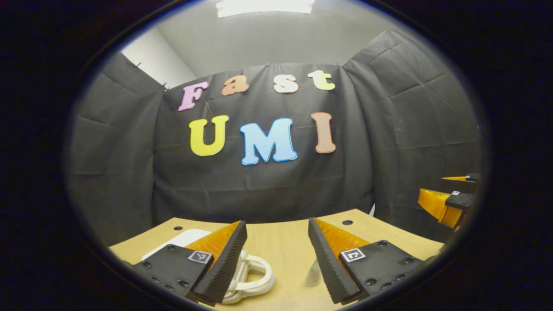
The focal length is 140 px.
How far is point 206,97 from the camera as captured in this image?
0.833m

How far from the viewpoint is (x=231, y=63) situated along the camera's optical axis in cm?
136.5

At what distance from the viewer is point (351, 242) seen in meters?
0.077

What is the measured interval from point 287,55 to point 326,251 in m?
1.972

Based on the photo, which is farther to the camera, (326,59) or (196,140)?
(326,59)

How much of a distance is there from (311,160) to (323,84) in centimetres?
64.8

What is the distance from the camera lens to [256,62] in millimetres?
1414

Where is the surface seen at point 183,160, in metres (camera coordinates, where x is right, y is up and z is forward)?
(-0.653, -0.018, 0.811)

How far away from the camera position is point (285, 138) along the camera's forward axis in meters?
0.825

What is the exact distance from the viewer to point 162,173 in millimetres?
804

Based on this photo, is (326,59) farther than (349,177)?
Yes

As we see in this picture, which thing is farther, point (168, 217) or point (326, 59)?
point (326, 59)

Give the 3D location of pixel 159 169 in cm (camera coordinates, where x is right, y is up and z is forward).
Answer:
(-93.7, -10.7, 80.4)

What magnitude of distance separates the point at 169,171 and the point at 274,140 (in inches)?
32.60

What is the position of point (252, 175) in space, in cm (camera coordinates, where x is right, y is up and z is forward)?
(-14.7, -11.6, 81.3)

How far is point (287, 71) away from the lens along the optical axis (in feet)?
2.789

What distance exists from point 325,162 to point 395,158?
0.488m

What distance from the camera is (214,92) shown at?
83.5cm

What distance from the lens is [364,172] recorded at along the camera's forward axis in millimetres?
802

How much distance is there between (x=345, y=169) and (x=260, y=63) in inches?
69.81

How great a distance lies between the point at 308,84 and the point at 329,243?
1037 millimetres
